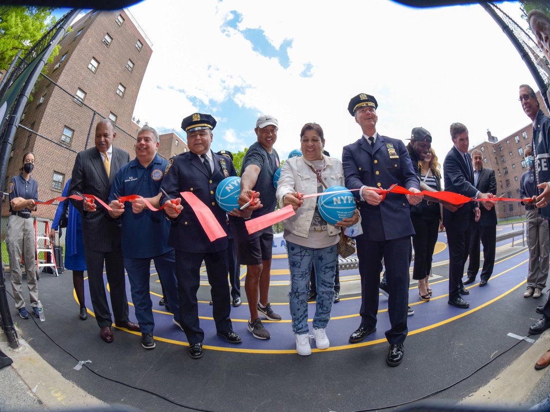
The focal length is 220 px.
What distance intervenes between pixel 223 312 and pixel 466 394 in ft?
6.16

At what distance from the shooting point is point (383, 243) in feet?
6.78

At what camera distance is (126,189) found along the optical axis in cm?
242

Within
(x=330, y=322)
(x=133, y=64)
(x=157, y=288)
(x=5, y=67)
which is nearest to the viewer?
(x=5, y=67)

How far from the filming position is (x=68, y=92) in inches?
88.6

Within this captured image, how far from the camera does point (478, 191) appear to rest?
1.85m

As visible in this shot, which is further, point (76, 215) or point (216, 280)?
point (76, 215)

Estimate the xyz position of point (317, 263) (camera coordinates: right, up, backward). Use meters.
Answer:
(0.42, -0.57, -2.16)

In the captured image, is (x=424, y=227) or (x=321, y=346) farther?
(x=424, y=227)

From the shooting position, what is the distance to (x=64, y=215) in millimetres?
3036

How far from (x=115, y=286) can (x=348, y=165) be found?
2914 mm

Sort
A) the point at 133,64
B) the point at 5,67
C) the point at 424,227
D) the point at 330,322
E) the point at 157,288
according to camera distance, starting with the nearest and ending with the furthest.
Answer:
the point at 5,67 → the point at 133,64 → the point at 330,322 → the point at 424,227 → the point at 157,288

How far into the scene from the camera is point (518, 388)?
1.04 meters

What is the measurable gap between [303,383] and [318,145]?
190 cm

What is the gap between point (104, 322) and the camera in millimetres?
2223

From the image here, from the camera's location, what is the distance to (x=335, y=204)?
179 cm

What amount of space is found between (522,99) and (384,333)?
193cm

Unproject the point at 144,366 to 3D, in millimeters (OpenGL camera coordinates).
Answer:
(-951, -1170, -1530)

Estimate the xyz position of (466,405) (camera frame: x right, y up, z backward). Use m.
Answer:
(0.88, -0.92, -1.03)

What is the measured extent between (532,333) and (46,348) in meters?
3.14

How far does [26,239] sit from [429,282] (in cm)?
655

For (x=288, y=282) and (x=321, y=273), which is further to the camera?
(x=288, y=282)

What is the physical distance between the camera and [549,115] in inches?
49.1
